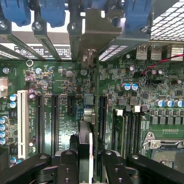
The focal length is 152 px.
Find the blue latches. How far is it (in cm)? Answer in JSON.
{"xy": [12, 9], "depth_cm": 7.2}
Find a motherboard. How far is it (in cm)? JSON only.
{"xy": [169, 95], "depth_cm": 20.1}
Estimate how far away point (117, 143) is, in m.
0.192
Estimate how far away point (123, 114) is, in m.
0.190
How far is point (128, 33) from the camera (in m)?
0.087
